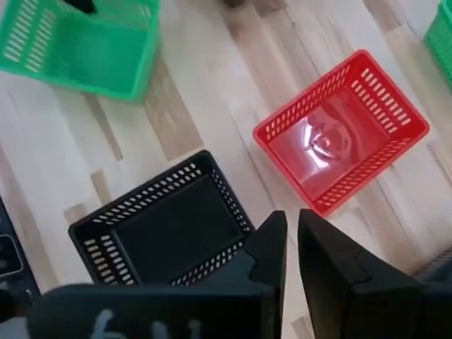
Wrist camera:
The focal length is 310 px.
**In the picture, would the green basket at <74, 50> be moved right or left to get to the red basket at <348, 126>?
a: right
b: left**
a

**Vertically in the image, from the red basket at <348, 126> to the green basket at <74, 50>: up or down?
a: up
b: down**
a

**If the camera-carrying gripper advances 700 mm, do the fingertips stop short of the point even with the green basket at <74, 50>?
a: No
b: Yes**
a

**Suppose the gripper extends 400 mm forward. Do the fingertips end up beyond the point level with the red basket at <348, 126>?
a: Yes
b: No**
a

